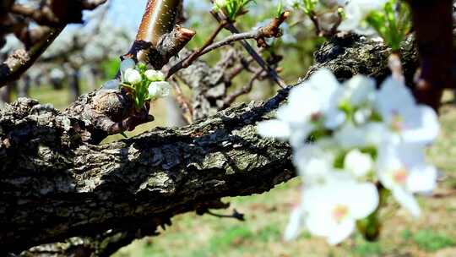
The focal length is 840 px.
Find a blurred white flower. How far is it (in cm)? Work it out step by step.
Position in the image: (306, 109)
Edge pixels: (266, 136), (338, 82)
Span in pixels = √((338 − 266)² + (136 − 82)²) = 90 px
True span ≈ 3.9 cm
Depth = focal length × true span ÷ span in pixels = 840 × 3.9 ÷ 90 = 36.4 cm
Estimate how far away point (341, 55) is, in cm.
66.6
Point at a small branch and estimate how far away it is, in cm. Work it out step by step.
Position in the image: (234, 38)
Edge pixels: (170, 68), (279, 35)
Span in pixels = √((279 − 170)² + (68 − 35)²) = 114 px
True span ≈ 8.8 cm
Depth = focal length × true span ÷ span in pixels = 840 × 8.8 ÷ 114 = 64.8 cm
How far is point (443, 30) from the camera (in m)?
0.356
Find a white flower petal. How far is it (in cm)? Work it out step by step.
Position in the image: (393, 97)
Edge pixels: (380, 113), (404, 84)
Span in pixels = √((404 − 380)² + (113 − 84)²) = 38 px
True span ≈ 1.6 cm
Depth = focal length × true span ÷ span in pixels = 840 × 1.6 ÷ 38 = 35.4 cm
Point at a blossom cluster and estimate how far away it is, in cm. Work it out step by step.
Position in the image: (354, 151)
Edge pixels: (315, 234), (389, 77)
Span in pixels = √((389 − 315)² + (234 − 77)²) = 174 px
True span ≈ 7.5 cm
Depth = focal length × true span ÷ span in pixels = 840 × 7.5 ÷ 174 = 36.2 cm
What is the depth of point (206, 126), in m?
0.639
